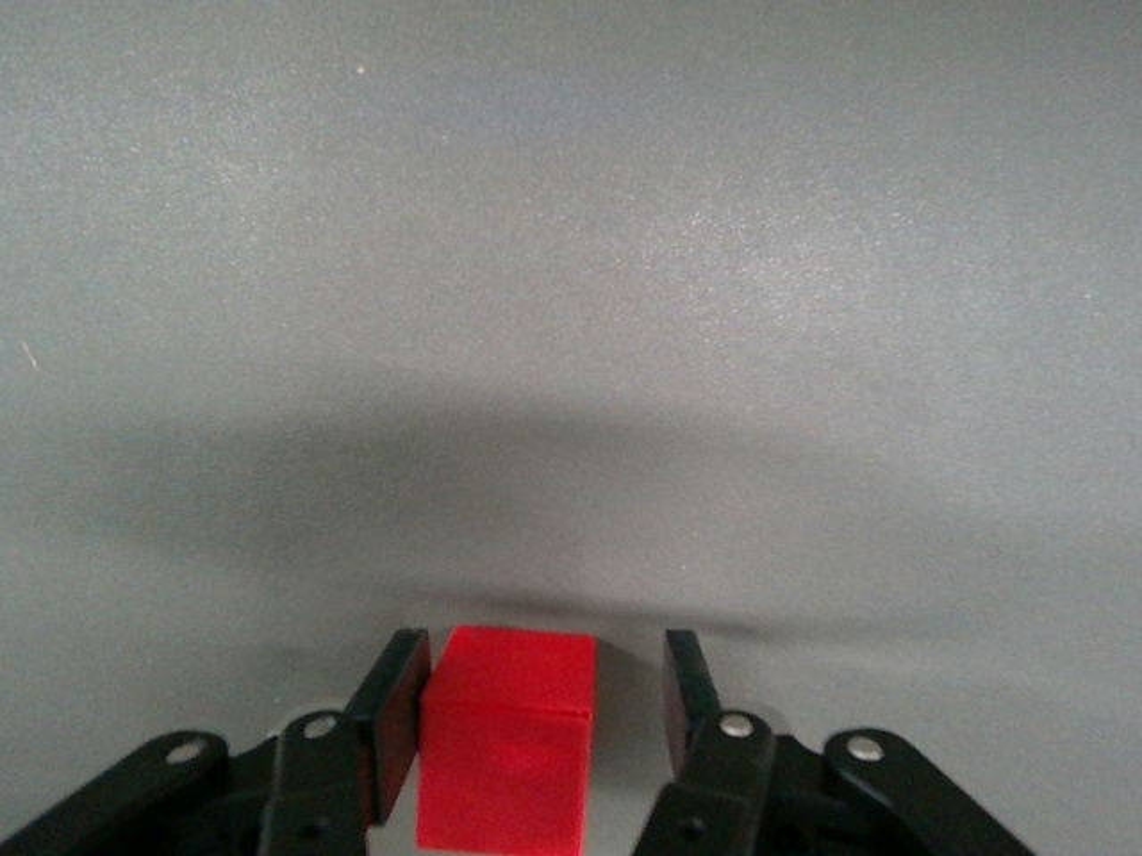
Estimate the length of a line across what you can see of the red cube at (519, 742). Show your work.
Actual span ≈ 3.4 cm
Edges: (420, 735), (589, 748)
Apparent span = sqrt((589 - 420)^2 + (748 - 735)^2) = 169 px
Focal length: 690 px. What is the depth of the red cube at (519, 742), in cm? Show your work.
Distance from the camera = focal length * actual span / apparent span = 690 * 3.4 / 169 = 13.9 cm
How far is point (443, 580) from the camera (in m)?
0.169
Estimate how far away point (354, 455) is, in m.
0.166
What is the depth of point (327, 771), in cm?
10.0
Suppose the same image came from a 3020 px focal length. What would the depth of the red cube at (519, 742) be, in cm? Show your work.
Distance from the camera = focal length * actual span / apparent span = 3020 * 3.4 / 169 = 60.8 cm
